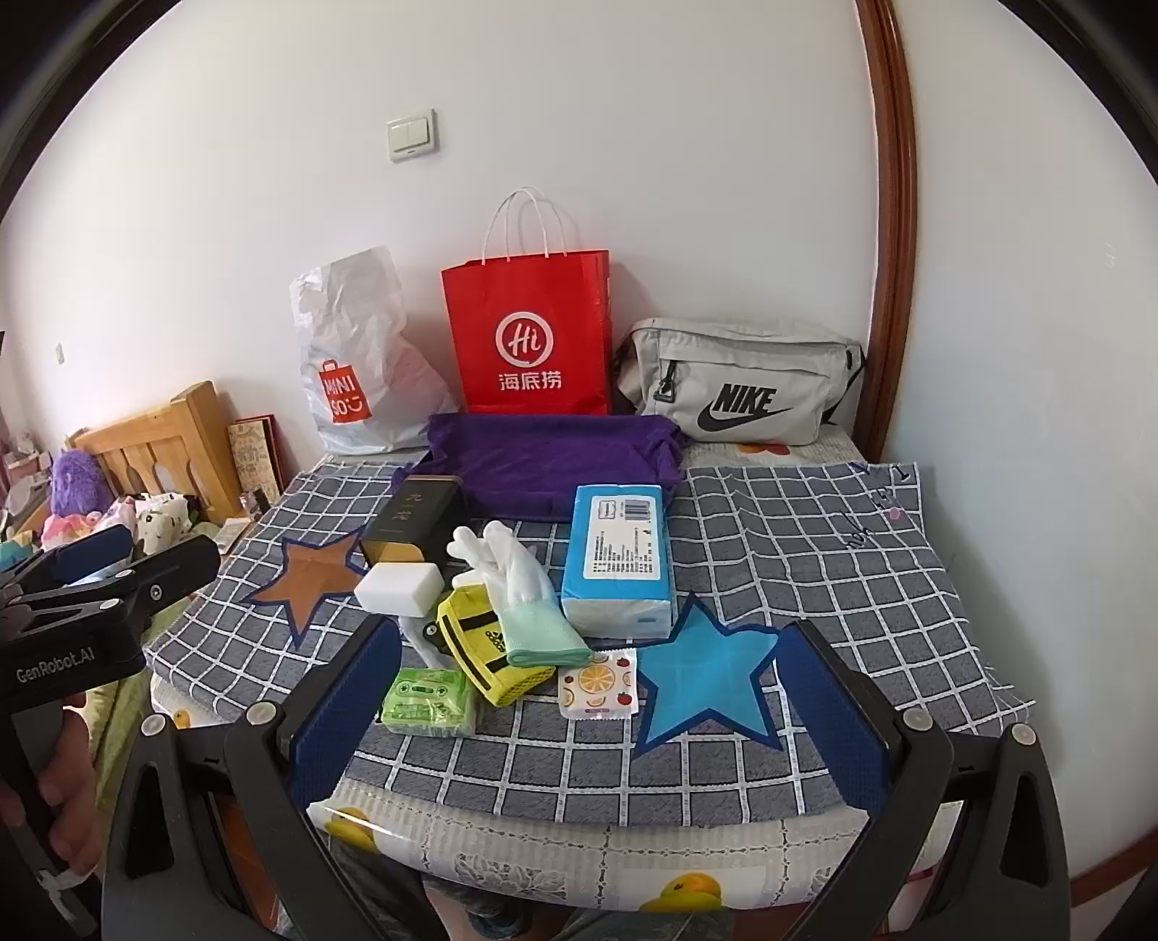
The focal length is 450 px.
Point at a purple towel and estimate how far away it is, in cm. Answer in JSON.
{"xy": [520, 465], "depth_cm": 61.8}
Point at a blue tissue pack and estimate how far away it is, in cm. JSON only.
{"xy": [616, 593], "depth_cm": 35.2}
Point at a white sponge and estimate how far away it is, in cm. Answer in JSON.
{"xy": [407, 589], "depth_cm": 37.8}
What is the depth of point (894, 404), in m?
0.666
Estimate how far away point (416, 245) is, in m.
0.642
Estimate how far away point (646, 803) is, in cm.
24.9
